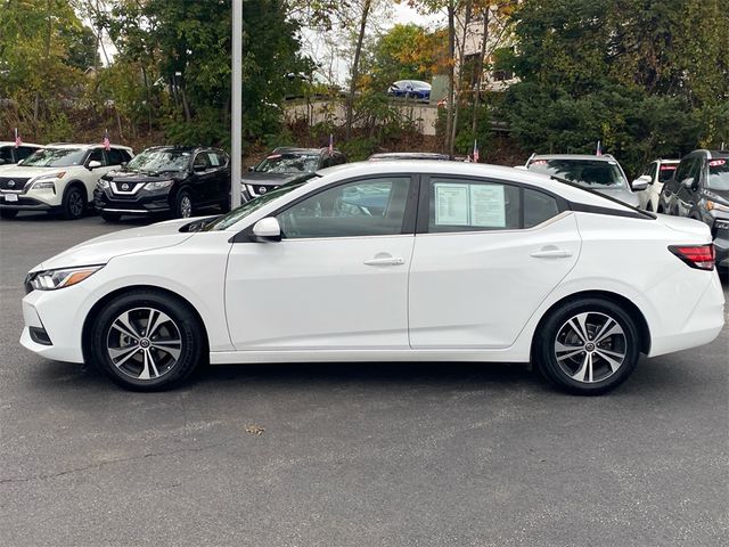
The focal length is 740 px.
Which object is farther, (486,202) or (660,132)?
(660,132)

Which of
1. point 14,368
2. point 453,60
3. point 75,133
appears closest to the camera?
point 14,368

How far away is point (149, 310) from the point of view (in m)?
4.93

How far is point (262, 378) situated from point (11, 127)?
80.7ft

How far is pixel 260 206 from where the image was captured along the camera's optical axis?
5121 millimetres

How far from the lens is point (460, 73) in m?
22.1

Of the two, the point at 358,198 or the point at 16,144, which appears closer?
the point at 358,198

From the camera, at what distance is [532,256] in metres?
4.96

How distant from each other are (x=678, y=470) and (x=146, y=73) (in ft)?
74.1

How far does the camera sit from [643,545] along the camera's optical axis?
322cm

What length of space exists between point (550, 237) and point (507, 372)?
47.5 inches

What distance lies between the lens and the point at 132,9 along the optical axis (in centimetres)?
2064

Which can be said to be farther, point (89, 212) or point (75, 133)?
point (75, 133)

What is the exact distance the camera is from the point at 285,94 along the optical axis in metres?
23.1

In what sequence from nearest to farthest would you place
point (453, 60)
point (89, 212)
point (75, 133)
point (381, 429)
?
point (381, 429) < point (89, 212) < point (453, 60) < point (75, 133)

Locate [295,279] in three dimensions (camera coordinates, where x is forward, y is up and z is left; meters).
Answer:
(4.88, -0.04, 0.46)

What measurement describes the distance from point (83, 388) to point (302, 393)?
1.52m

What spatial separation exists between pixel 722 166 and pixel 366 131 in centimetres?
1554

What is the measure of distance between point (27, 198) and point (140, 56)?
7617 millimetres

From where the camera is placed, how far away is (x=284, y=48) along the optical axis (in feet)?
73.5

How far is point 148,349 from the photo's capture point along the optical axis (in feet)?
16.3

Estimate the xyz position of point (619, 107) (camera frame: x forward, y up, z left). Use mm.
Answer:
(18828, 4236, -6506)

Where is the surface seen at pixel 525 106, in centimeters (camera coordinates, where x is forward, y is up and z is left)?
(1988, 450, -435)
